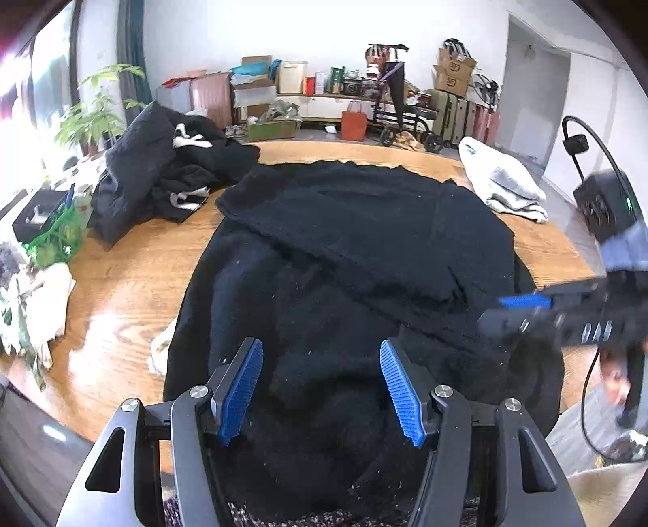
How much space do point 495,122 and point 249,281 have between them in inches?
133.19

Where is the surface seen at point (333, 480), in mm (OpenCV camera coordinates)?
(9, 133, 125)

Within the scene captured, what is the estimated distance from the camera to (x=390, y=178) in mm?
429

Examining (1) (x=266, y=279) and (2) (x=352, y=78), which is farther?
(2) (x=352, y=78)

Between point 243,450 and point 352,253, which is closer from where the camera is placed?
point 243,450

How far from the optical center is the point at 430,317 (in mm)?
211

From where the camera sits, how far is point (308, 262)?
0.854 feet

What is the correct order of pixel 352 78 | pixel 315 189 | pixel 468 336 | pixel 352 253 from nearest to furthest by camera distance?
pixel 468 336 < pixel 352 253 < pixel 315 189 < pixel 352 78

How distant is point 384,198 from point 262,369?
313 mm

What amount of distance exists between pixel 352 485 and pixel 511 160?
2.432 feet

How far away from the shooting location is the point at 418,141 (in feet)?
6.907

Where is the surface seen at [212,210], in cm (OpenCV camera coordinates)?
(-16.7, -10.6, 35.0)

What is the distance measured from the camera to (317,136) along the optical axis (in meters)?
2.040

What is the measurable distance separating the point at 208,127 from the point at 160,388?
0.469 metres

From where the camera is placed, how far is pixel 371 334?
0.206 m

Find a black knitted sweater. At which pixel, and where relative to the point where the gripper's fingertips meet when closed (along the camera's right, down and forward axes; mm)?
[348, 251], offset (31, -64, 140)

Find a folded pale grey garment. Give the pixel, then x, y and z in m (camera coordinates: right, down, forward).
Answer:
(502, 187), at (0.410, -0.206, 0.422)

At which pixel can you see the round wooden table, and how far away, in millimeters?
(122,284), 241 millimeters

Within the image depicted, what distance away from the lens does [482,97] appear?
1.870 m

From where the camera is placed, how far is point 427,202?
1.227 ft
